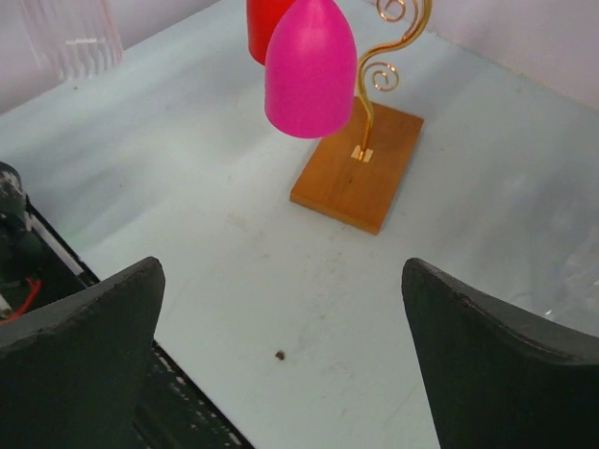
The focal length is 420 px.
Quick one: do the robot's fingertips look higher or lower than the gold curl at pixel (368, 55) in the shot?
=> In the shot, the robot's fingertips appear lower than the gold curl at pixel (368, 55).
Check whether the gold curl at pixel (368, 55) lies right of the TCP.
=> yes
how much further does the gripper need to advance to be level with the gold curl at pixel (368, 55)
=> The gold curl at pixel (368, 55) is 337mm ahead.
